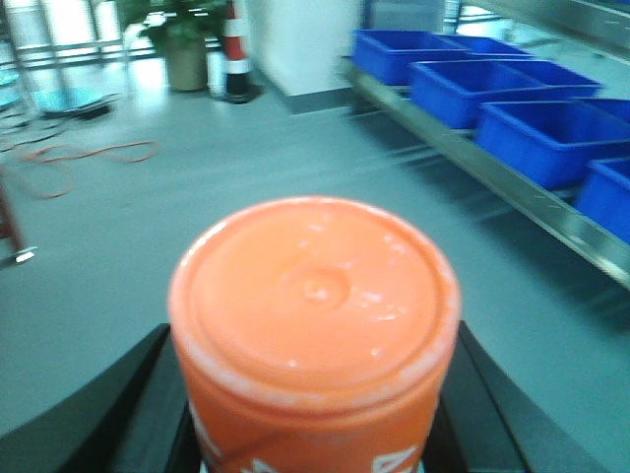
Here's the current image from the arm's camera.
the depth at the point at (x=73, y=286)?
around 61.7 inches
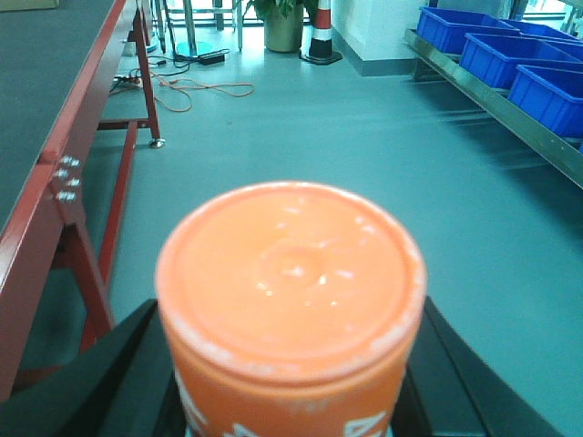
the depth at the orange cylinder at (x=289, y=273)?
around 3.4 inches
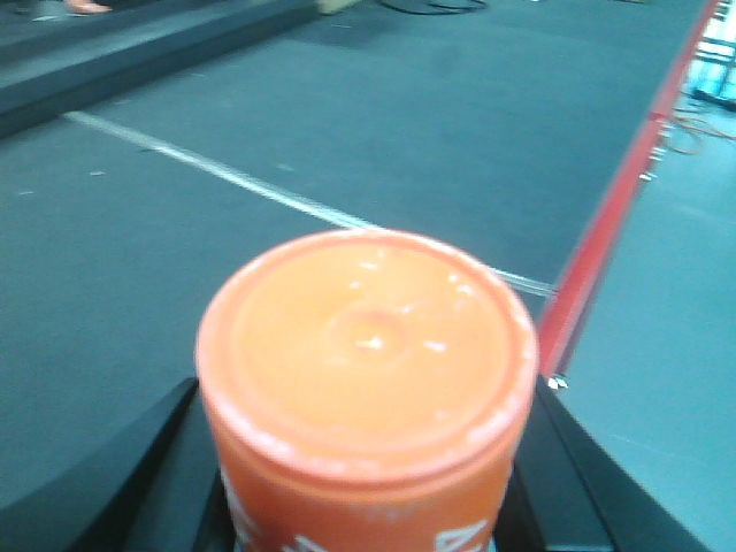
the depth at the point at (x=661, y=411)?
around 53.9 inches
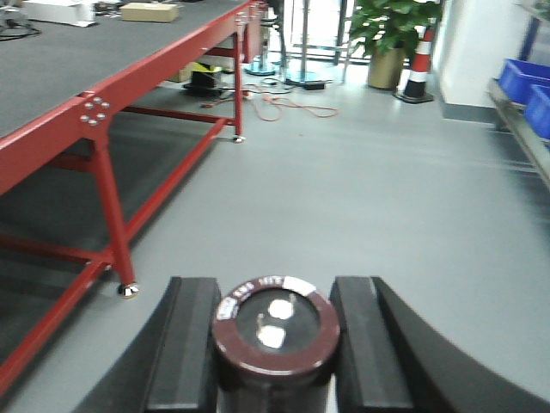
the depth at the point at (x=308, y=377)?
around 3.6 inches
